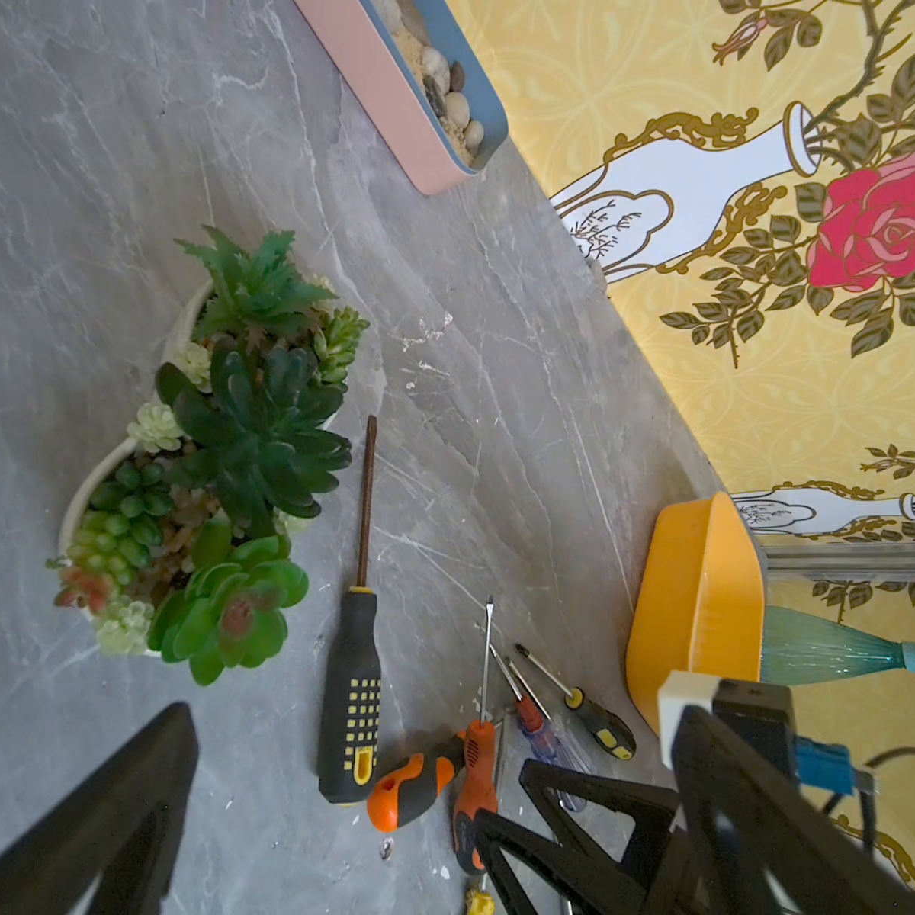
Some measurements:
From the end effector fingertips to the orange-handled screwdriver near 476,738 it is 0.251 meters.
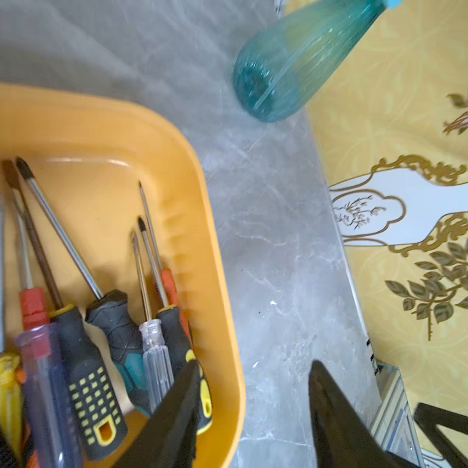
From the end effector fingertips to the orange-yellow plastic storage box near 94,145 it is 0.189 meters.
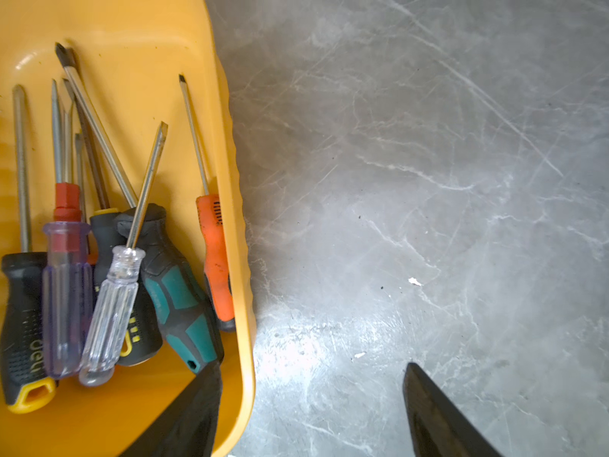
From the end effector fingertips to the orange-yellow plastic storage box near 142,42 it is 0.209 meters.
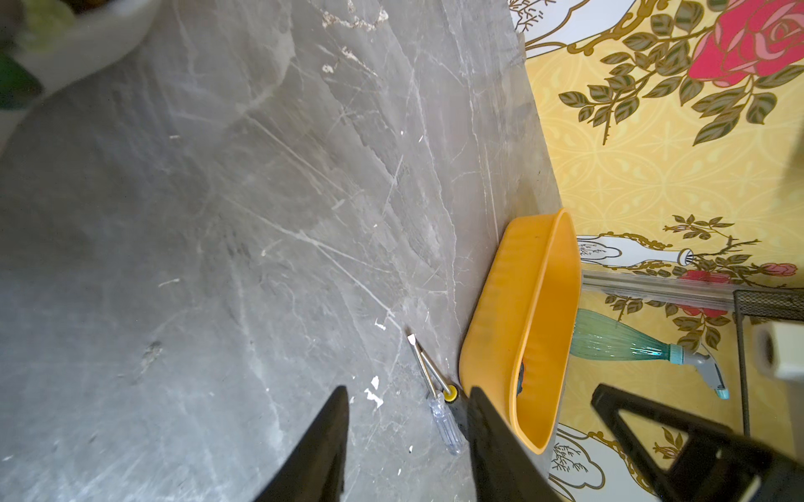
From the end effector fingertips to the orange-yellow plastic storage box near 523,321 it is 0.202 meters.
